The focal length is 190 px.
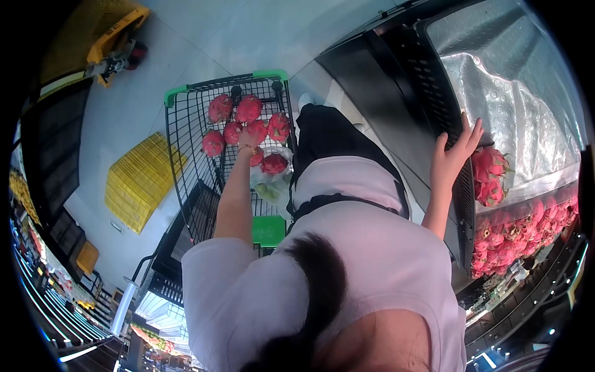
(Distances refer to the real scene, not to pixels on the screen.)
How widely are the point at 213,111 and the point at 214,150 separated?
14.9 cm

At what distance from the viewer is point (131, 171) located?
734 mm

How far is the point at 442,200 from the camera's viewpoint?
0.282 metres

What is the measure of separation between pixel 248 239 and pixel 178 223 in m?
0.925

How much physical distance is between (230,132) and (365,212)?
61.1cm

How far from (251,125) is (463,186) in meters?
0.756

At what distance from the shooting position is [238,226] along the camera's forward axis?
12.95 inches

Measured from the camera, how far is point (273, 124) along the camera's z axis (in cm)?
66.3

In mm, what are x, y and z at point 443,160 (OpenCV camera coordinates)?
(243, -55, 254)

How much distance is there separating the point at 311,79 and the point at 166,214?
5.778 feet

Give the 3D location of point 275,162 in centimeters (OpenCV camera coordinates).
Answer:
(-10.6, -12.8, 79.3)

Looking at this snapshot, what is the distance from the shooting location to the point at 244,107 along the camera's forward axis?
1.969 feet

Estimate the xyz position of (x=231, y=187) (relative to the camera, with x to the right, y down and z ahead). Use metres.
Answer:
(-0.152, -0.012, 0.401)

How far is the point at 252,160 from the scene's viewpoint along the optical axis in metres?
0.780

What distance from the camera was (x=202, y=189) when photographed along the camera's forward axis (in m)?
1.075

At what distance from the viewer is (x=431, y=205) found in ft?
0.971

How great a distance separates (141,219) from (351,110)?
1463 mm

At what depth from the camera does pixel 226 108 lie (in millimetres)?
606
